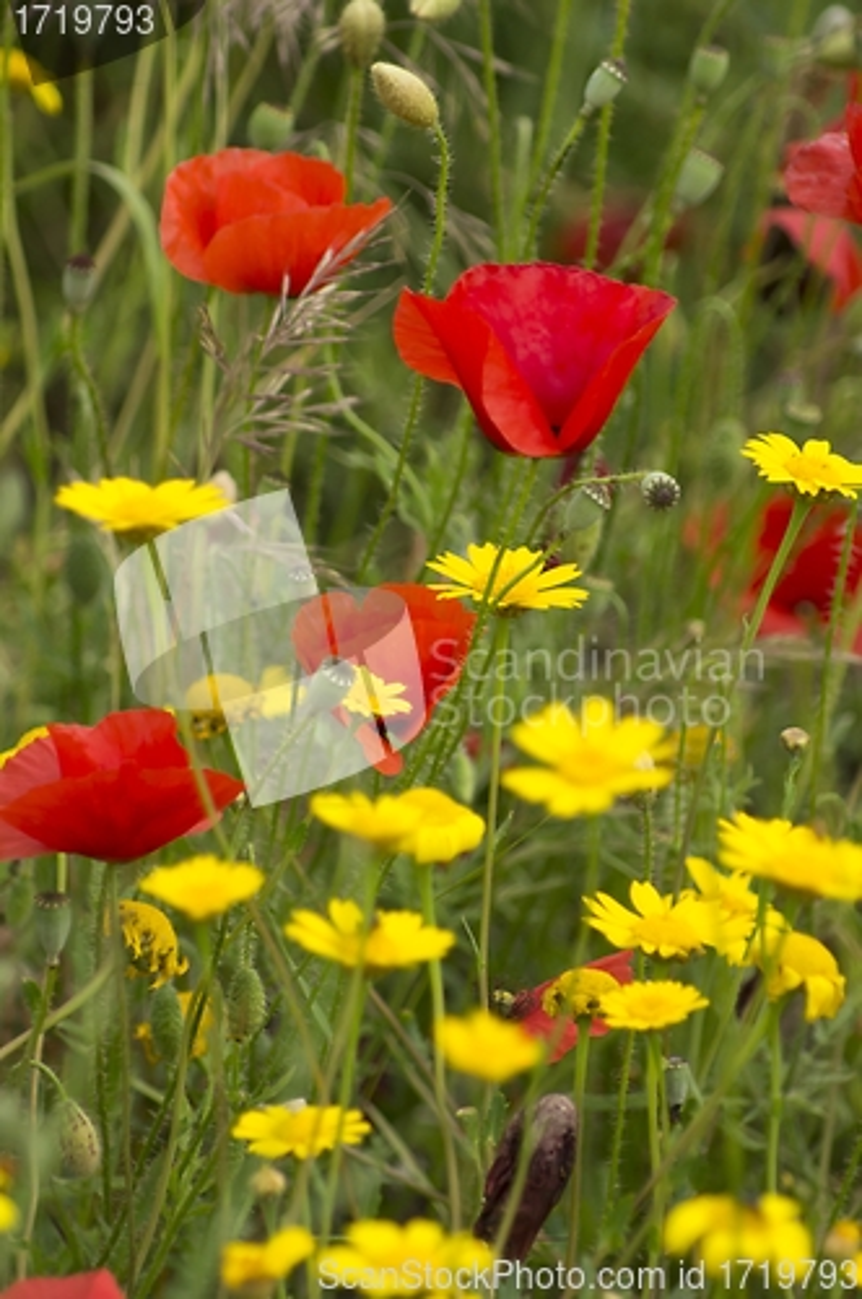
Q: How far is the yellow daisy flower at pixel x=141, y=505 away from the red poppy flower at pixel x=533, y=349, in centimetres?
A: It's about 17.4 centimetres.
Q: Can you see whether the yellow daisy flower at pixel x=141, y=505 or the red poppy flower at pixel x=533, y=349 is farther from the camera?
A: Looks like the red poppy flower.
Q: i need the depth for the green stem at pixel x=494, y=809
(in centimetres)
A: It's about 72.2 centimetres away.
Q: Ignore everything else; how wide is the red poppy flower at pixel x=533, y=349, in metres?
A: Looks like 0.067 metres.
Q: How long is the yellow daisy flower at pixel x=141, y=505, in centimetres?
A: It's about 4.0 centimetres long.
